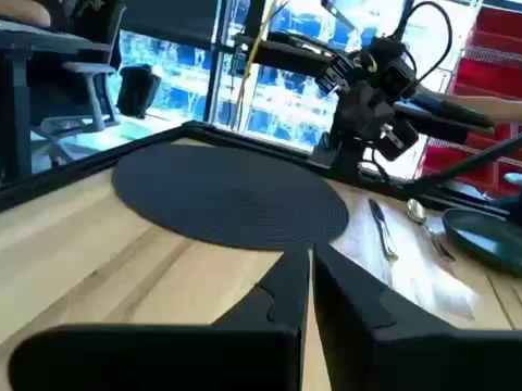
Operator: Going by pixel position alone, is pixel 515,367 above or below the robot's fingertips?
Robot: below
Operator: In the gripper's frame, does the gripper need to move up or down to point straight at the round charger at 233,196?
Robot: down
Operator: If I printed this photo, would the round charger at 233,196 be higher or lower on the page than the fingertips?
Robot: higher
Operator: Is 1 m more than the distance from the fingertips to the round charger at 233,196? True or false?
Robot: true
